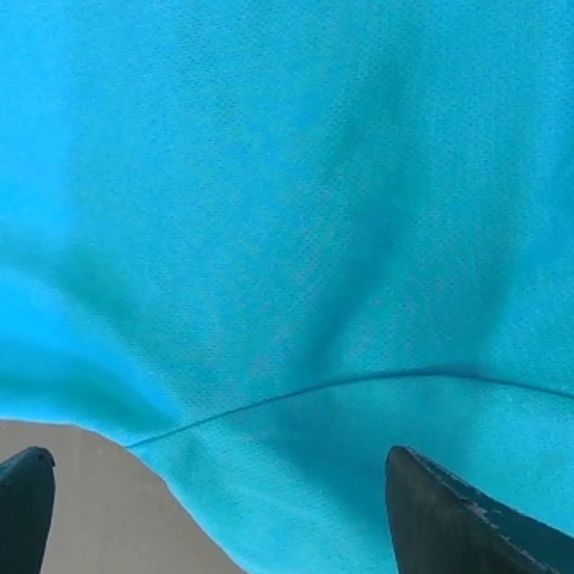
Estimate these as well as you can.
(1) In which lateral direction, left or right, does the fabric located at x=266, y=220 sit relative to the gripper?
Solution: right
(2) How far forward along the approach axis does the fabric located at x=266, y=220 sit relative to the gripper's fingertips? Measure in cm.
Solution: 8.8
